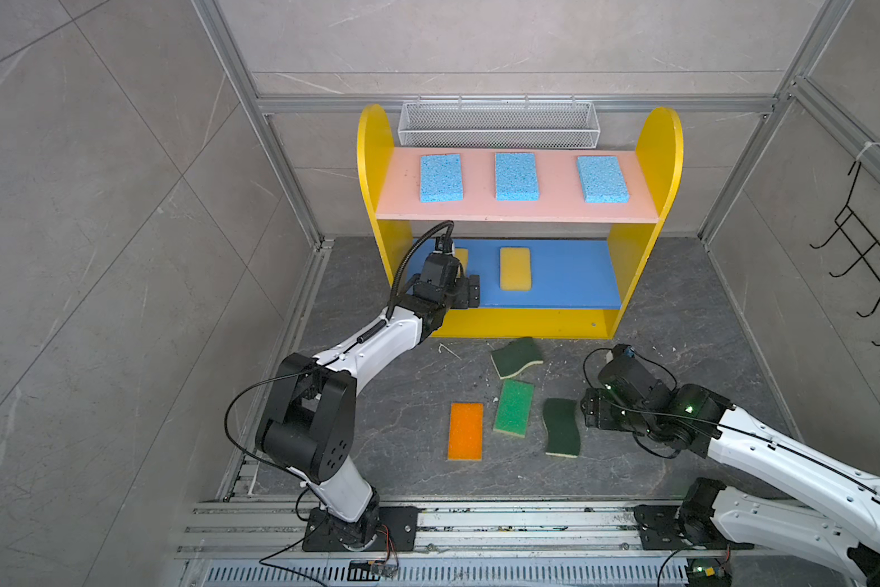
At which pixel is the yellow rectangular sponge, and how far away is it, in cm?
(515, 265), 94.9 cm
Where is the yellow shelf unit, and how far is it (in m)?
(556, 246), 0.990 m
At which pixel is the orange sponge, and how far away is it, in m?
(465, 422), 0.862 m
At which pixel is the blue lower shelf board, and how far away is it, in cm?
(565, 273), 94.7 cm
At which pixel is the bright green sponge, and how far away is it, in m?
(512, 414), 0.871 m
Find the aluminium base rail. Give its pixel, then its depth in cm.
(552, 546), 74.2 cm
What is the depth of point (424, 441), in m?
0.85
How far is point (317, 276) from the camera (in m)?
1.17
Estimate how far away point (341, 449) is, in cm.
48.6
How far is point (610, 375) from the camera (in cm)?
60.9
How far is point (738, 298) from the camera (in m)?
1.13
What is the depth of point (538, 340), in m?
1.00
